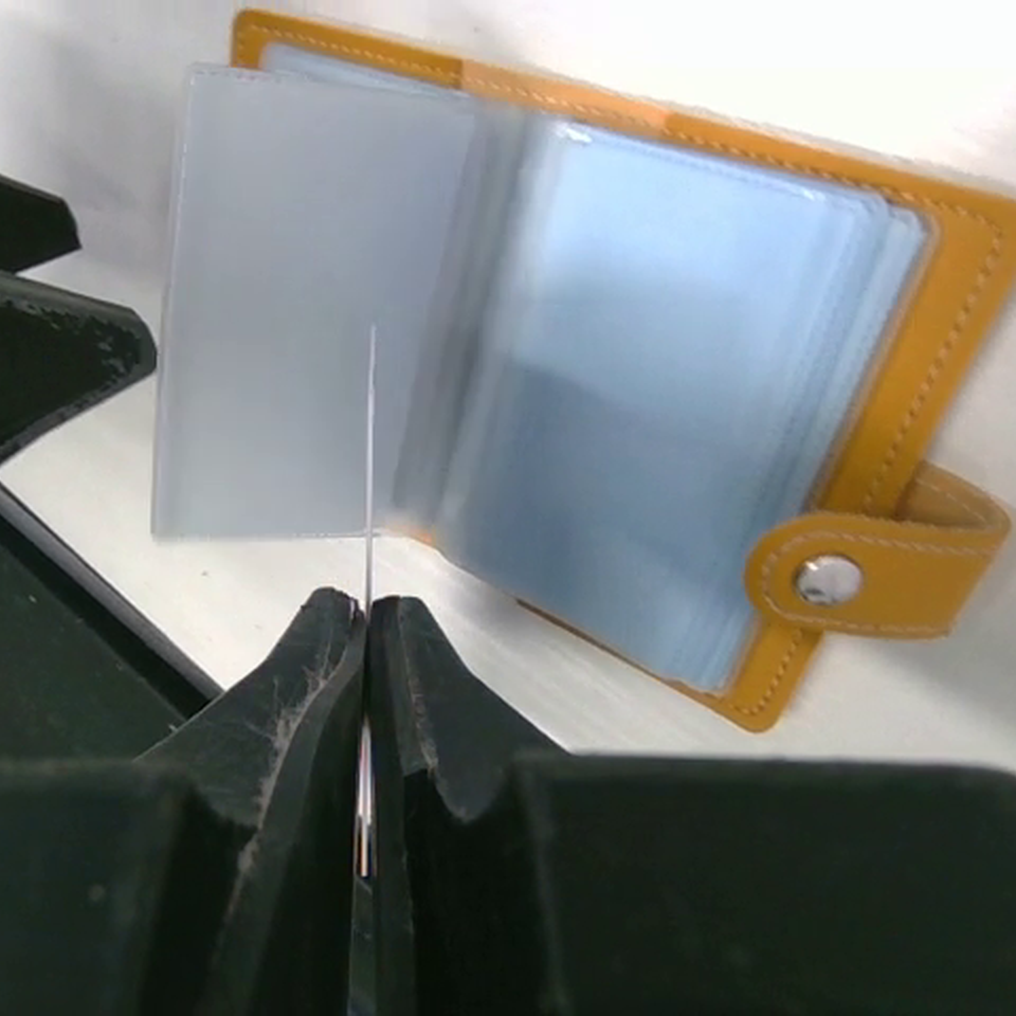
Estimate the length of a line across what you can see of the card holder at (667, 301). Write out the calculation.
True size ≈ 14.0 cm
Edge pixels: (171, 277), (972, 486)
Size in pixels = √((972 - 171)² + (486 - 277)²) = 828 px
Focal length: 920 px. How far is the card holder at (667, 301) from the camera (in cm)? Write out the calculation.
Depth = focal length · true size / size in pixels = 920 · 14.0 / 828 = 15.6 cm
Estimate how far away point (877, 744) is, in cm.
16.9
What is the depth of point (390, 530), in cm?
21.0
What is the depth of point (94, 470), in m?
0.295
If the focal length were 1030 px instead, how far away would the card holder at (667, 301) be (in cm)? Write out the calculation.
Depth = focal length · true size / size in pixels = 1030 · 14.0 / 828 = 17.4 cm
